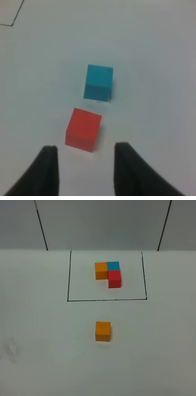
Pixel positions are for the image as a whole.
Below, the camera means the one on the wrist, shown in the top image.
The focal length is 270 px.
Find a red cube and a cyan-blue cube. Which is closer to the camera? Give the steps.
Red cube: pixel (83, 129), depth ~ 36.4 cm
Cyan-blue cube: pixel (98, 82), depth ~ 41.1 cm
Compare the depths: 36.4 < 41.1
Closer to the camera: red cube
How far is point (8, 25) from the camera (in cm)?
53.2
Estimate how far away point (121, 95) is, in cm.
44.9
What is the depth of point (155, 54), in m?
0.518
